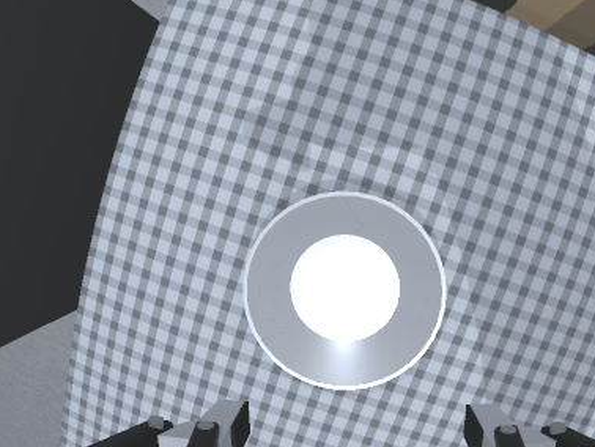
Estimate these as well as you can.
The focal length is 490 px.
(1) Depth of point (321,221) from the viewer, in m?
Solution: Approx. 0.354 m.
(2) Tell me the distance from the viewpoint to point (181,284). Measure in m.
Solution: Approx. 0.385 m.
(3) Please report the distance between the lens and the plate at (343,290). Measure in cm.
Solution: Approx. 36.4 cm.
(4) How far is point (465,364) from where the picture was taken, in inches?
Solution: Approx. 14.2 in.
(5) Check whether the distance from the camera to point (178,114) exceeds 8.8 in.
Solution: Yes.
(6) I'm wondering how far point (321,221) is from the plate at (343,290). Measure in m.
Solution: Approx. 0.056 m.
